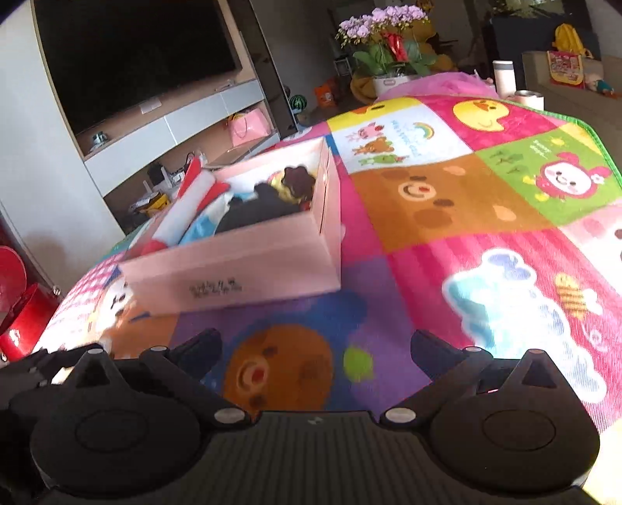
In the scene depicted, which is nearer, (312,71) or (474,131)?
(474,131)

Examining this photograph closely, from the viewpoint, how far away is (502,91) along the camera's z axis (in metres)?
0.61

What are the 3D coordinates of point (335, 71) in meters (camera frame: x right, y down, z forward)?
(0.399, -3.659, 4.717)

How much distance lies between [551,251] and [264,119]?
2.39 m

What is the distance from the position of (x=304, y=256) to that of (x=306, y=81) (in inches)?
170.42

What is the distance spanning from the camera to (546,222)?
0.23 m

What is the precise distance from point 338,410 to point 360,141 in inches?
17.61

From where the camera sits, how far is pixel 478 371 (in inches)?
2.65

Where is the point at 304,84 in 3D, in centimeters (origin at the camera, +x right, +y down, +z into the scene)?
(-14.8, -252.2, 358.1)

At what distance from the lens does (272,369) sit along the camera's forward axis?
0.18 m

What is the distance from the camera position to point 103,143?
3.419ft

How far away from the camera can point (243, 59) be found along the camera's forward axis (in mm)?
1984

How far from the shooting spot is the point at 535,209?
253mm

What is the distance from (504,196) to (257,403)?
0.33m

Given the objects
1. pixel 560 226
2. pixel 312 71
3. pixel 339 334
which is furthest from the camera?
pixel 312 71

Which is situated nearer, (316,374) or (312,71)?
(316,374)

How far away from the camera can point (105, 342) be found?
25.9 centimetres

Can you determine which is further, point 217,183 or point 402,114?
point 402,114

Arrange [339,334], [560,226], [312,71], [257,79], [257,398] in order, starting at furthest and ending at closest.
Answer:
1. [312,71]
2. [257,79]
3. [560,226]
4. [339,334]
5. [257,398]

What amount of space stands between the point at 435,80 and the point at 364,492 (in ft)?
2.88

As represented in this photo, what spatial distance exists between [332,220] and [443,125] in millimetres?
341

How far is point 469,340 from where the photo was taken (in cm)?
15.0

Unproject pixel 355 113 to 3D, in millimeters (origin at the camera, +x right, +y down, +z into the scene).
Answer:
(86, -312, 552)
